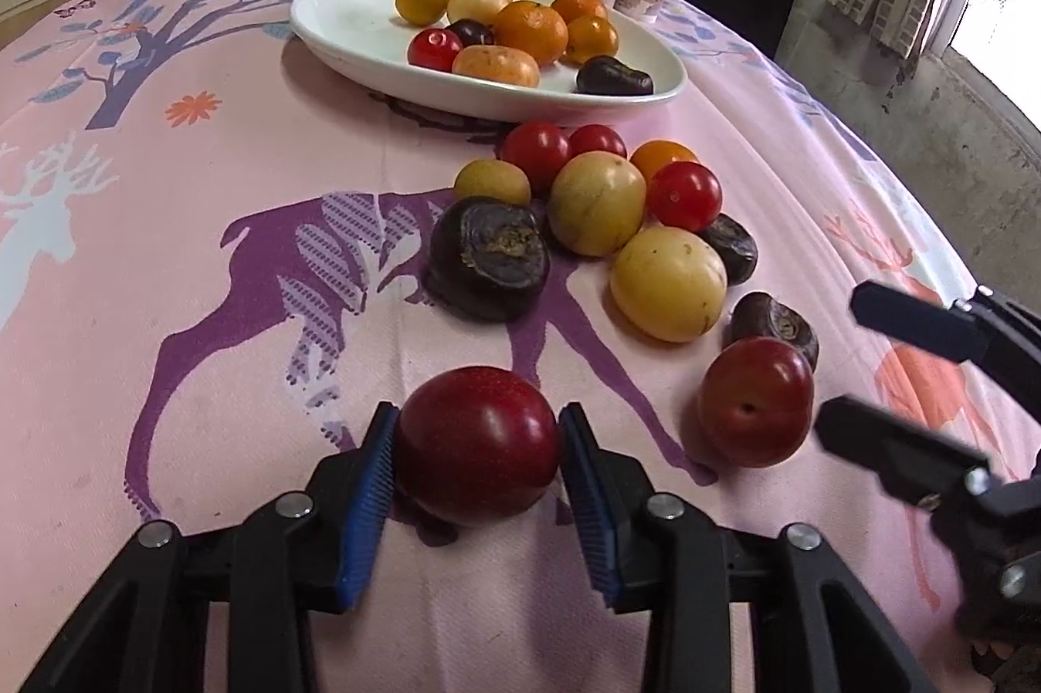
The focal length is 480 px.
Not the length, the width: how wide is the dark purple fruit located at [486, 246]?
3.9 centimetres.
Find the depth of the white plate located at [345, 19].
27.5 centimetres.
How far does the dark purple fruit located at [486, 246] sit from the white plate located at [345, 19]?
23.5 centimetres.
